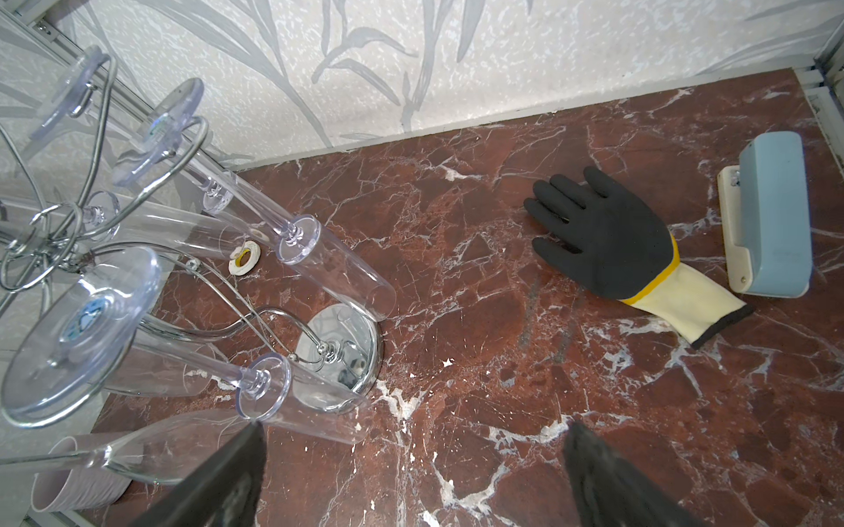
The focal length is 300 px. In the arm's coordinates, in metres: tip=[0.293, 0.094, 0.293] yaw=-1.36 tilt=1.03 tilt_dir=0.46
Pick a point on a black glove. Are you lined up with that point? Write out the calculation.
Black glove: pixel (602, 237)
Where the gripper would land if lowered straight down: (506, 439)
Offset right in the picture: about 0.142 m
Offset up in the picture: about 0.190 m
Picture right, in the arm's axes = (cos(yaw), sin(yaw)) = (cos(-1.36), sin(-1.36)) = (0.209, -0.978)
Picture up, in the arm's axes = (-sin(yaw), cos(yaw)) = (0.978, 0.209)
Move = offset right * picture right + offset up * picture up = 0.142 * (0.209, -0.978) + 0.190 * (0.978, 0.209) = (0.215, -0.099) m
Target = tip + move = (0.293, 0.094) + (0.215, -0.099) = (0.508, -0.005) m
Length of the move = sqrt(0.215^2 + (-0.099)^2) = 0.237 m
Lined up (within 0.02 m)? 0.237 >= 0.02, so no
